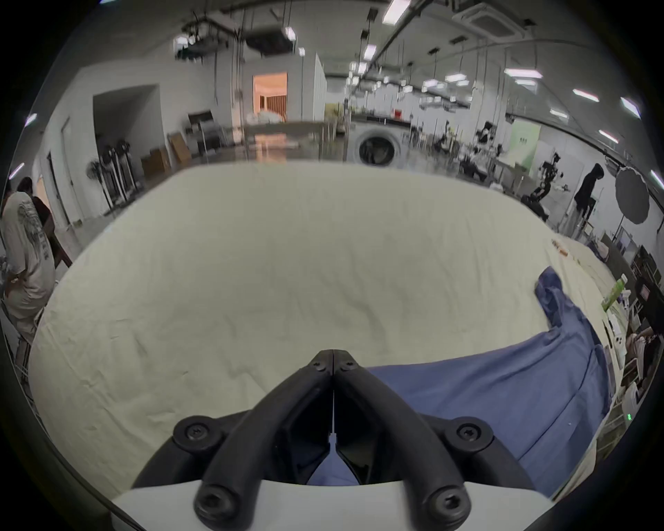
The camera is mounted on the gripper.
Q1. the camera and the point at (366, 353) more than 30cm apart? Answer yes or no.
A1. No

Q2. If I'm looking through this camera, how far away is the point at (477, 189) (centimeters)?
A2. ~74.6cm

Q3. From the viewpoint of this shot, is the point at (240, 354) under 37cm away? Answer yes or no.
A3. Yes

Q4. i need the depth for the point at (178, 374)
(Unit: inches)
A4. ~5.7in

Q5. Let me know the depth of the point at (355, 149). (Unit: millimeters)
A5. ~1611mm

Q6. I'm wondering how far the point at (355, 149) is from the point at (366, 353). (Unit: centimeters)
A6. ~185.3cm

